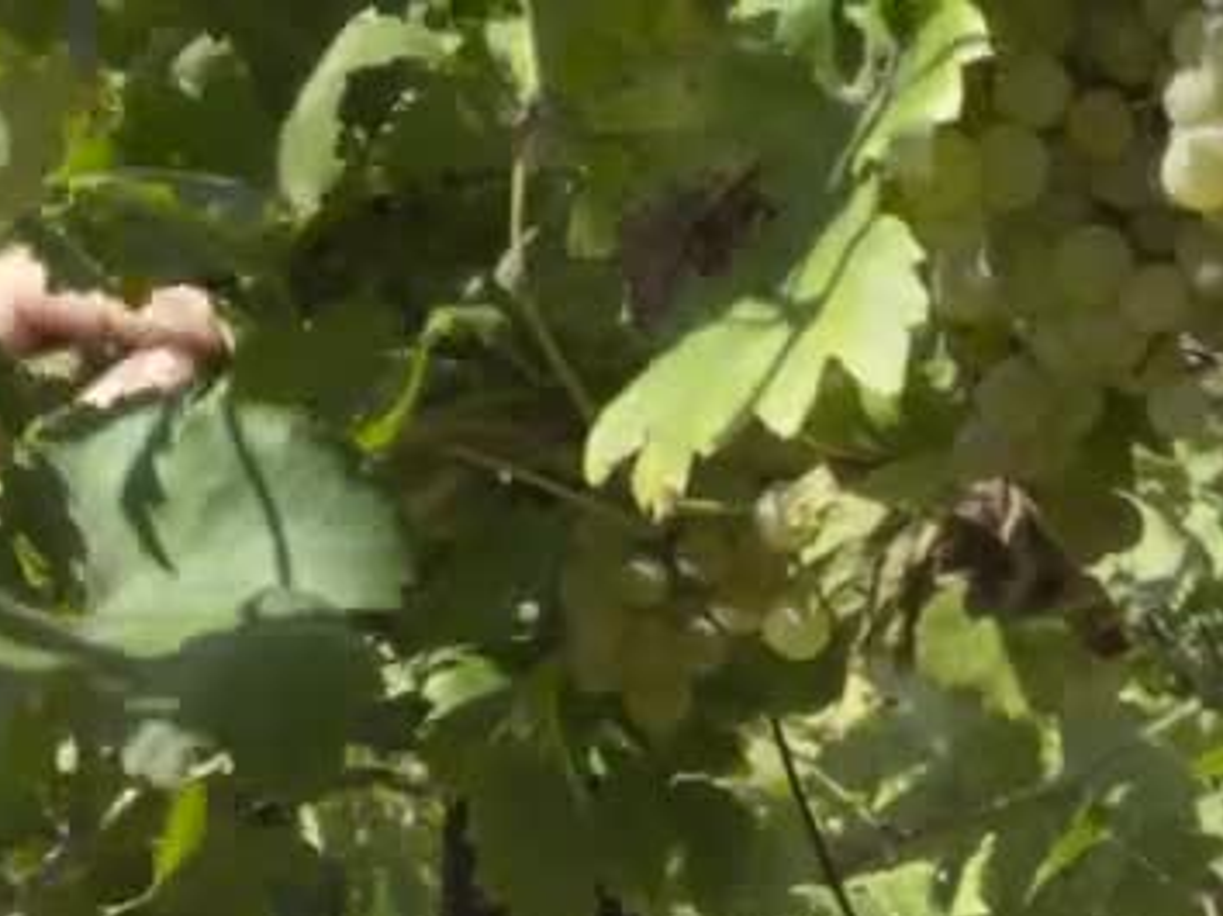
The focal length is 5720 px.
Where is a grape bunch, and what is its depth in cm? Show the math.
Pixel: (685, 606)
Endpoints: (568, 644), (810, 575)
Apparent size = sqrt((810 - 568)^2 + (644 - 575)^2) = 252 px
True size ≈ 7.3 cm
Distance = focal length * true size / apparent size = 5720 * 7.3 / 252 = 165.7 cm
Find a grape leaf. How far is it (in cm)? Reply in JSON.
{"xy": [160, 592], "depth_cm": 153.7}
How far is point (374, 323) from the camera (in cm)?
162.2
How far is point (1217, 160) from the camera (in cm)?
147.3
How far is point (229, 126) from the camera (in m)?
1.647
